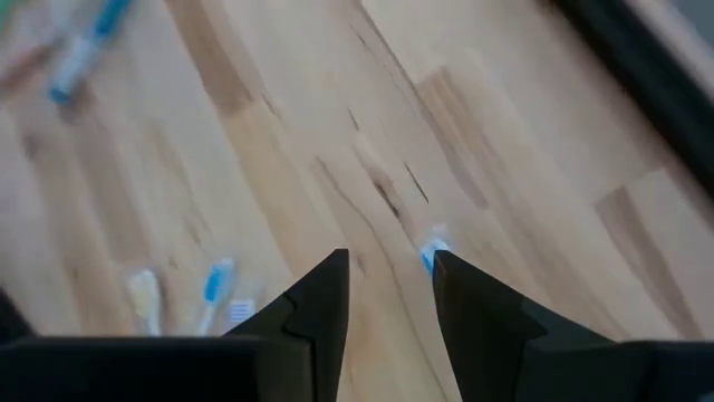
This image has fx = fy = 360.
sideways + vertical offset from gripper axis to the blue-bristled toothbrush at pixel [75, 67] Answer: You'd move 0.256 meters left and 0.056 meters up.
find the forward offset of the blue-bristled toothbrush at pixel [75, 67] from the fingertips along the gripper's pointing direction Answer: Estimated 0.236 meters.
